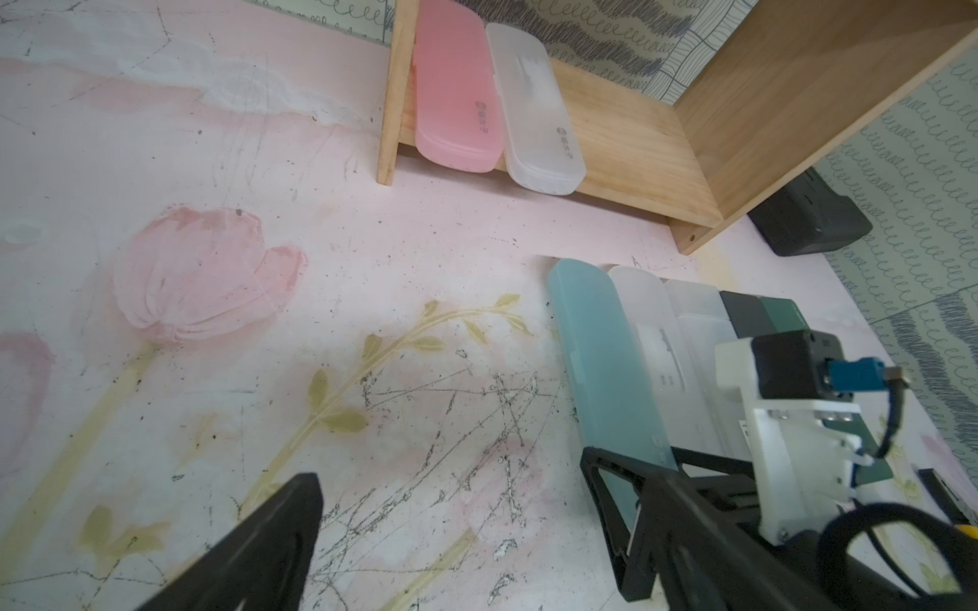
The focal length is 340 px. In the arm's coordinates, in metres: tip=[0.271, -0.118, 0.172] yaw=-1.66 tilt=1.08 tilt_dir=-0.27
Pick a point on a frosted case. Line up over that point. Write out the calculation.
Frosted case: at (537, 116)
Going straight down, the gripper lands at: (405, 519)
Error right in the picture ≈ 0.074 m
Error up in the picture ≈ 0.305 m
Picture right, in the arm's axes = (cos(yaw), sin(yaw)) = (cos(-1.66), sin(-1.66)) = (-0.089, -0.996)
Picture up, in the arm's axes = (-sin(yaw), cos(yaw)) = (0.996, -0.089)
Move = error right * picture right + error up * picture up = 0.074 * (-0.089, -0.996) + 0.305 * (0.996, -0.089) = (0.297, -0.101) m
Target = tip + move = (0.271, -0.118) + (0.297, -0.101) = (0.568, -0.219) m
Length of the move = sqrt(0.297^2 + (-0.101)^2) = 0.314 m
Lined up to begin with (within 0.02 m)? 0.314 >= 0.02, so no
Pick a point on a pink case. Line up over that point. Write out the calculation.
Pink case: at (455, 100)
Going straight down, the gripper lands at: (405, 519)
Error right in the picture ≈ -0.006 m (measured in the arm's xy plane; from this camera angle, the point appears right of the landing spot)
Error up in the picture ≈ 0.285 m
Picture right, in the arm's axes = (cos(yaw), sin(yaw)) = (cos(-1.66), sin(-1.66)) = (-0.089, -0.996)
Picture up, in the arm's axes = (-sin(yaw), cos(yaw)) = (0.996, -0.089)
Move = error right * picture right + error up * picture up = -0.006 * (-0.089, -0.996) + 0.285 * (0.996, -0.089) = (0.284, -0.019) m
Target = tip + move = (0.271, -0.118) + (0.284, -0.019) = (0.555, -0.137) m
Length of the move = sqrt(0.284^2 + (-0.019)^2) = 0.285 m
Lined up to begin with (within 0.02 m)? 0.285 >= 0.02, so no
